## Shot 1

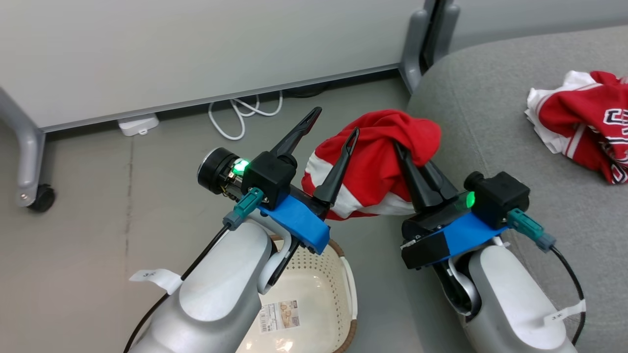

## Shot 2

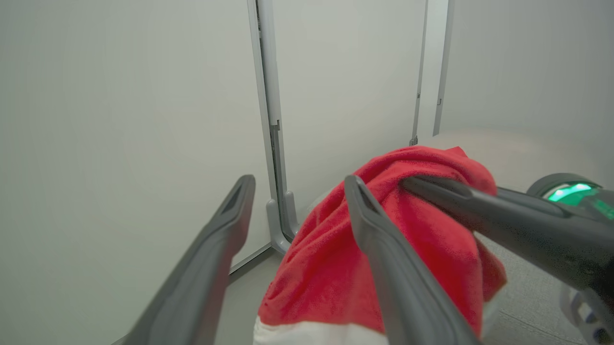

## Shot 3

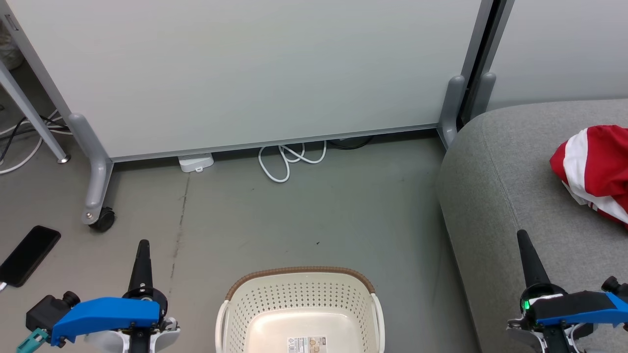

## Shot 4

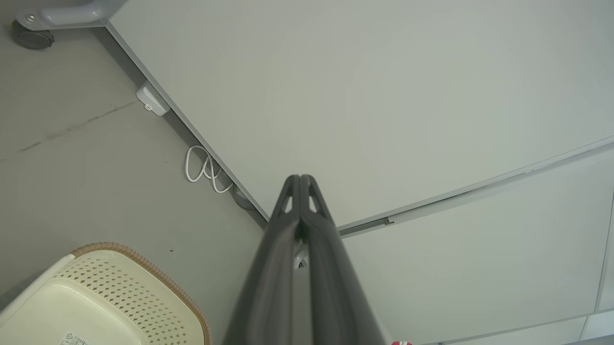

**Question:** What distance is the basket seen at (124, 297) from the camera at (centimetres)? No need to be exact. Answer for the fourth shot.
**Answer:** 41 centimeters

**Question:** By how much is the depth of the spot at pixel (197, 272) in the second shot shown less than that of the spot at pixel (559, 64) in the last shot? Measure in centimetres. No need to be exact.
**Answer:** 52 centimeters

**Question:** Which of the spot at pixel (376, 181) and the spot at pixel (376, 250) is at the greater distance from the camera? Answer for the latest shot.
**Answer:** the spot at pixel (376, 250)

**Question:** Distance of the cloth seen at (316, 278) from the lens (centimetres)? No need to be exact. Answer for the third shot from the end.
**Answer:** 12 centimeters

